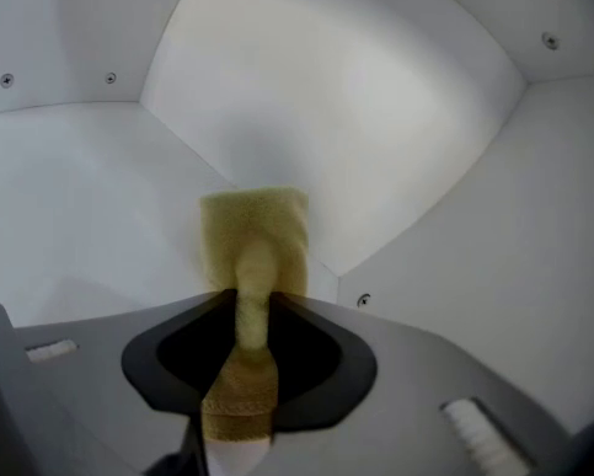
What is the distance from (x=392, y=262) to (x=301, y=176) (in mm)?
120

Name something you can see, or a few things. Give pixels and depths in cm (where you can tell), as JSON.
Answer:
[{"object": "yellow cloth", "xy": [253, 244], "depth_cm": 11.1}, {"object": "shelf board", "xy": [76, 202]}]

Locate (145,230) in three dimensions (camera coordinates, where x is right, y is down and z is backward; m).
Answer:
(-0.112, -0.002, -0.111)

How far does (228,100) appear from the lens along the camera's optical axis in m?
0.15

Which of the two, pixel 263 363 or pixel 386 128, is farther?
pixel 386 128

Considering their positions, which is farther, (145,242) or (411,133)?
(411,133)

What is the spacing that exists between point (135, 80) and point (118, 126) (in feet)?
0.29

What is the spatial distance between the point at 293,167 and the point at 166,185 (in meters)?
0.13

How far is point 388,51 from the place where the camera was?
4.21 inches

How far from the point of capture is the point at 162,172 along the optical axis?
146mm

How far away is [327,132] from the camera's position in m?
0.15

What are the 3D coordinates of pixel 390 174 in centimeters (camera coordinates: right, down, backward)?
(8.9, -5.6, -16.3)

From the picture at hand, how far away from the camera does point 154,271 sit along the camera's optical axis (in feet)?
0.34

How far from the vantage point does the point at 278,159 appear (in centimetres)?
17.7

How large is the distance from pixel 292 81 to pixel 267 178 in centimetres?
10.1

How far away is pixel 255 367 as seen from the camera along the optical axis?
108 mm

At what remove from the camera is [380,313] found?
0.15 meters

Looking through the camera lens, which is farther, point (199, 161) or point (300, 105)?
point (199, 161)
